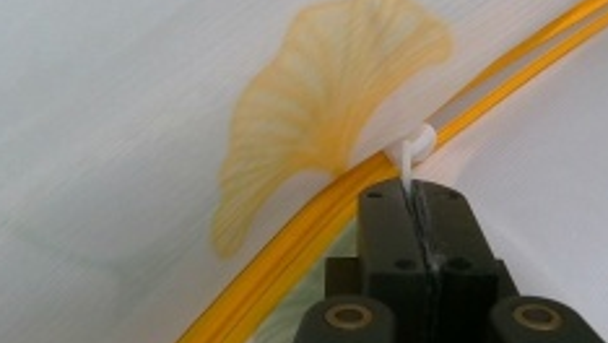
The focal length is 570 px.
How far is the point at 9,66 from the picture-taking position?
10.0 cm

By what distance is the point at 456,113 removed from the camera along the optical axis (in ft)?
0.455

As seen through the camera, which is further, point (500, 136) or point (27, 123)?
point (500, 136)

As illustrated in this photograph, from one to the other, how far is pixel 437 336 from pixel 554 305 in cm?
1.7

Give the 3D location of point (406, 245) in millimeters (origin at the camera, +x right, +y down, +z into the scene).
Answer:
(16, 11, 85)

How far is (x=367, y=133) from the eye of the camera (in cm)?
12.2

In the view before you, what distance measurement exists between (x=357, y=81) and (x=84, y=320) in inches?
2.59

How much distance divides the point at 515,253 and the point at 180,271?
0.090m

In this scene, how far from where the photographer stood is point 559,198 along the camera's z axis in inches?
6.14

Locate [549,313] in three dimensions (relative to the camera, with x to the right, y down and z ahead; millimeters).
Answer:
(31, 18, 68)

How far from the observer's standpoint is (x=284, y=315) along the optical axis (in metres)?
0.105

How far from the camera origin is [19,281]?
0.294 ft

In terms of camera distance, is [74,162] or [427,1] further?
[427,1]

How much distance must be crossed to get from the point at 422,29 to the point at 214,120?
4.9 cm

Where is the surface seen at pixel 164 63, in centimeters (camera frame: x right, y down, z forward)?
(-2.4, -1.8, 10.2)

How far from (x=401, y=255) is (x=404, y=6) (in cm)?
5.8

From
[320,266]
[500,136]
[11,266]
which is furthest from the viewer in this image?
[500,136]

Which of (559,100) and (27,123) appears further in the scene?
(559,100)

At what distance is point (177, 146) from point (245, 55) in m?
0.020

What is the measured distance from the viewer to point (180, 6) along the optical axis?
0.352ft

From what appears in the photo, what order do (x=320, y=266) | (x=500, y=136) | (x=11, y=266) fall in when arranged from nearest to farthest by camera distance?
1. (x=11, y=266)
2. (x=320, y=266)
3. (x=500, y=136)

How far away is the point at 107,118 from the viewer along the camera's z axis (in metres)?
0.097

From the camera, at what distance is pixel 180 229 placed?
99 mm
